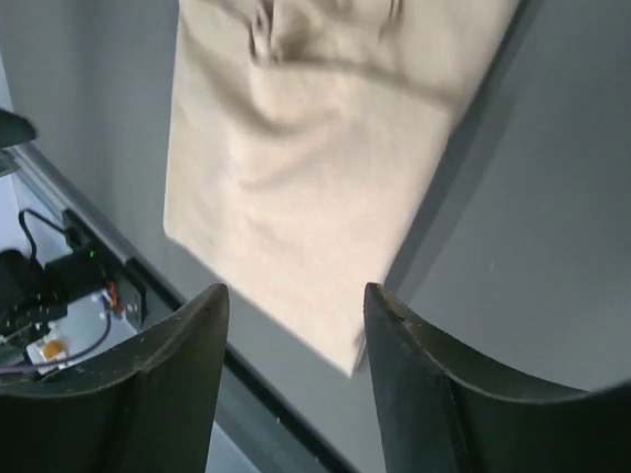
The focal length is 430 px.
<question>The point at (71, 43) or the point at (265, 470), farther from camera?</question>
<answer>The point at (265, 470).</answer>
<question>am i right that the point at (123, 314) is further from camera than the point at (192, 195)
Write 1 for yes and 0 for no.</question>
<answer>1</answer>
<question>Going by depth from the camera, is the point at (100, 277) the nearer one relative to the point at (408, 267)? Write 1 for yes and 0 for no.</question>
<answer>0</answer>
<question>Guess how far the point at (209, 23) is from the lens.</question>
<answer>25.9cm.</answer>
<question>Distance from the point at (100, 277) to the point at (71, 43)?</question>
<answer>28.6cm.</answer>
